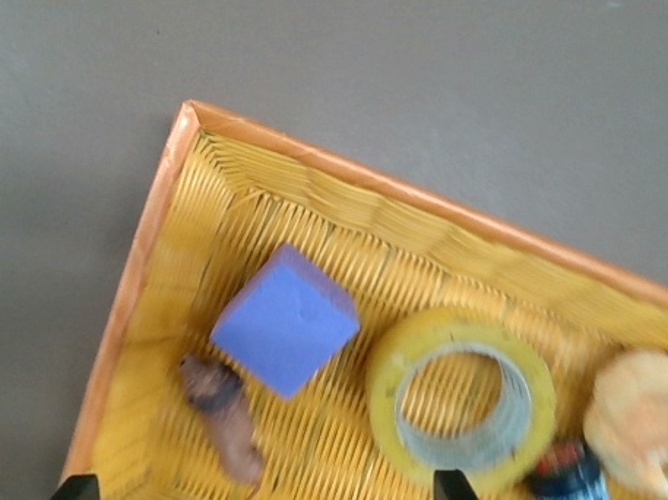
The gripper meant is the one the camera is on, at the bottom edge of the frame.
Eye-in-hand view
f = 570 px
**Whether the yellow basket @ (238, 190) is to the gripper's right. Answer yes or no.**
No.

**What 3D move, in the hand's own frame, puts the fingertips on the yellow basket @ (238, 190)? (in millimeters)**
Move 29 mm left, 89 mm up and 205 mm forward.

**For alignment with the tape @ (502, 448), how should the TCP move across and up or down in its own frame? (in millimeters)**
The in-plane displacement from the gripper axis to the tape @ (502, 448) amounts to 137 mm right and 72 mm down.

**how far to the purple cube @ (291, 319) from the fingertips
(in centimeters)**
15.6 cm from the fingertips.

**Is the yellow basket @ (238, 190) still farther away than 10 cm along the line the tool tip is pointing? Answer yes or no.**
Yes.

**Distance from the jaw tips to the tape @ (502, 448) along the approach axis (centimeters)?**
Looks like 18.4 cm.

